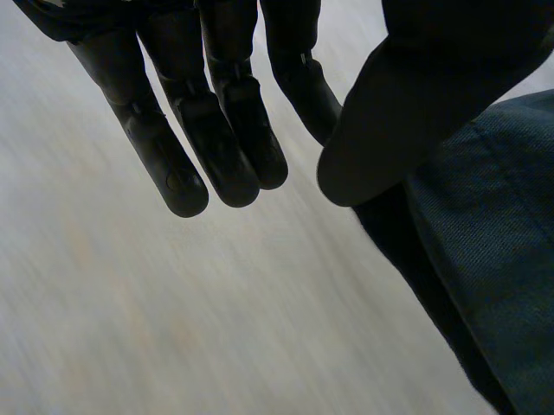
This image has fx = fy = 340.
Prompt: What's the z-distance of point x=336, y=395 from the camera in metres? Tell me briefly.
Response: 0.476 metres from the camera.

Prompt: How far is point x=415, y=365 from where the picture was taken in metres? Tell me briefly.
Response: About 0.502 metres from the camera.

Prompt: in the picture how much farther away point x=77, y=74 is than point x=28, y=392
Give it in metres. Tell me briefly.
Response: Something like 0.213 metres.

